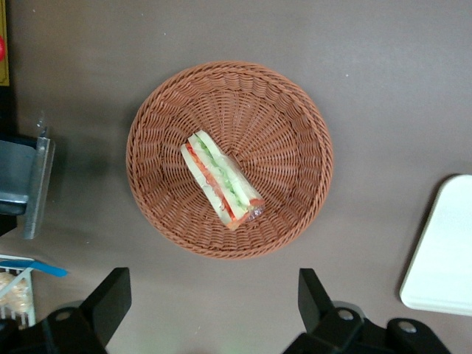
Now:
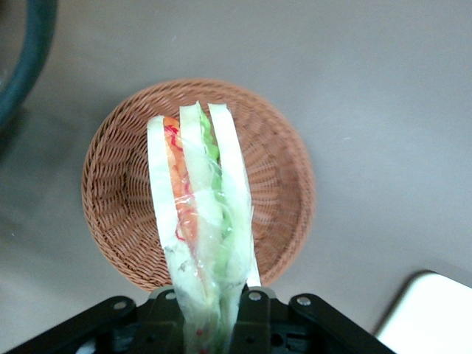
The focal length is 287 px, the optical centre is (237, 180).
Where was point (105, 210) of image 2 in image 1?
[155, 201]
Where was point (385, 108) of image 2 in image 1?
[377, 35]
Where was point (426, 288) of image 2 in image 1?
[455, 190]
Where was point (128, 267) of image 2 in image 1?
[188, 242]
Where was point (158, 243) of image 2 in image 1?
[206, 216]
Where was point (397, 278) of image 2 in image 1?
[426, 188]
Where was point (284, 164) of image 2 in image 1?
[295, 116]
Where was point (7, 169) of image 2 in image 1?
[66, 191]
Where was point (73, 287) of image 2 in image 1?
[148, 271]
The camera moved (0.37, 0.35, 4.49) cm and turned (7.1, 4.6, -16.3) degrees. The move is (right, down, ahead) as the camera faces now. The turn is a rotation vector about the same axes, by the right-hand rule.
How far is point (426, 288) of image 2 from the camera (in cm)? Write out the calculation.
Match in image 1: (455, 190)
Lens distortion: small
With the camera's turn undone = (455, 190) rotated by (-7.1, -4.6, 16.3) degrees = (410, 280)
Parallax in x = 410 - 426 = -16 px
Pixels from centre = 410 - 237 = 173 px
Depth = (focal length × move right - pixels from centre × move ahead) / parallax = (287 × 0.37 - 173 × 4.49) / (-16) = (106.19 - 776.77) / (-16) = -670.58 / (-16) = 41.9 cm
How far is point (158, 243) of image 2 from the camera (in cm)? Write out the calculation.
Match in image 1: (206, 216)
Lens distortion: small
With the camera's turn undone = (206, 216) rotated by (-7.1, -4.6, 16.3) degrees = (167, 239)
Parallax in x = 167 - 158 = 9 px, too small to triangulate
Depth ≈ 41.5 cm
